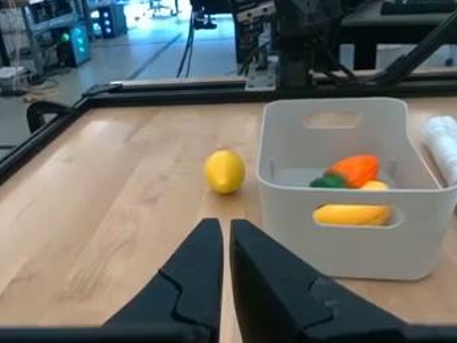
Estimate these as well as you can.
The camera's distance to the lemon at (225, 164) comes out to 43.8 centimetres.
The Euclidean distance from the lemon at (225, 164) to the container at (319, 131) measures 11.3 centimetres.
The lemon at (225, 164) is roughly 4.1 centimetres across.
